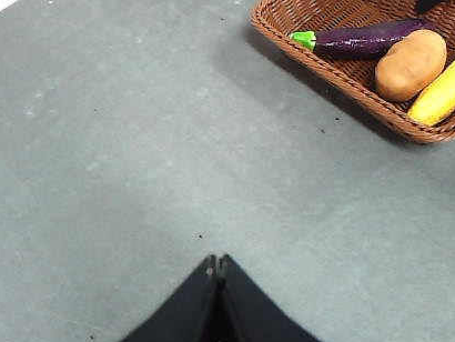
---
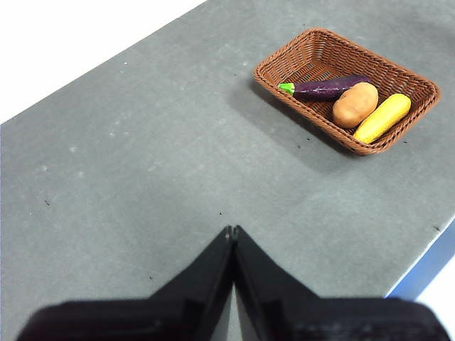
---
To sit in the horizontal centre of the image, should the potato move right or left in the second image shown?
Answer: left
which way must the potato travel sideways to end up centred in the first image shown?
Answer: left
